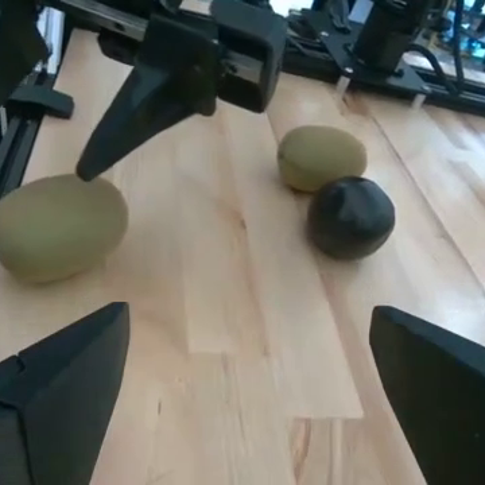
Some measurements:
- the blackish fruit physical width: 57 mm
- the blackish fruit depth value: 280 mm
